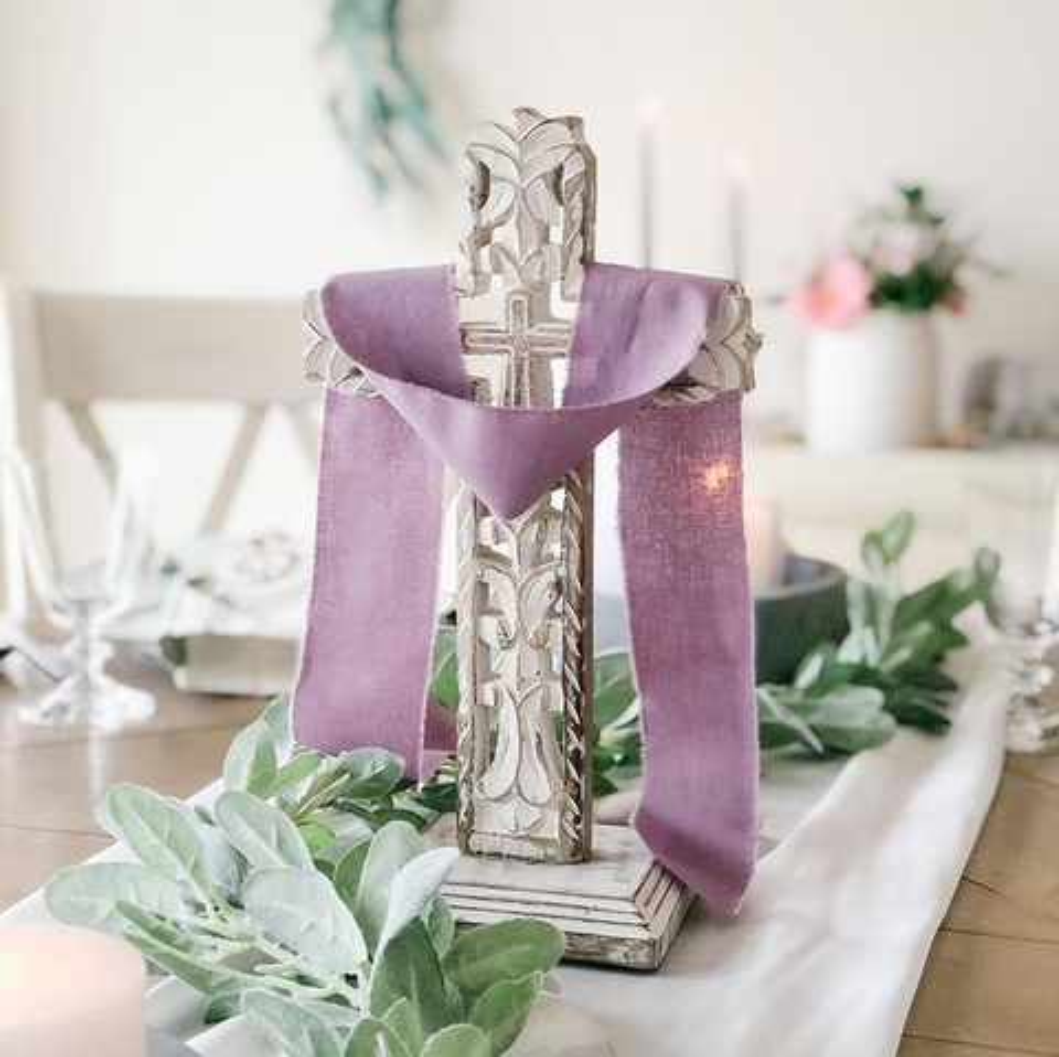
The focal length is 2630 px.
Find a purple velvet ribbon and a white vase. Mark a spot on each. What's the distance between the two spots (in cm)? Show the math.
Purple velvet ribbon: at (510, 477), depth ~ 125.5 cm
White vase: at (872, 385), depth ~ 347.0 cm
Offset across the image ~ 49.1 cm
Depth offset = 347.0 - 125.5 = 221.5 cm
Total distance = sqrt(offset across the image**2 + depth offset**2) = sqrt(49.1**2 + 221.5**2) = 226.9 cm
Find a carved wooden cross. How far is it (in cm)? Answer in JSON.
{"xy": [539, 572], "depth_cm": 129.8}
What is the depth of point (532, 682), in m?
1.30
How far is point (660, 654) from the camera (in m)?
1.32
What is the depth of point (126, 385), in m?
2.60
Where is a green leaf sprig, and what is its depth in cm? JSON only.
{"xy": [821, 685], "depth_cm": 161.8}
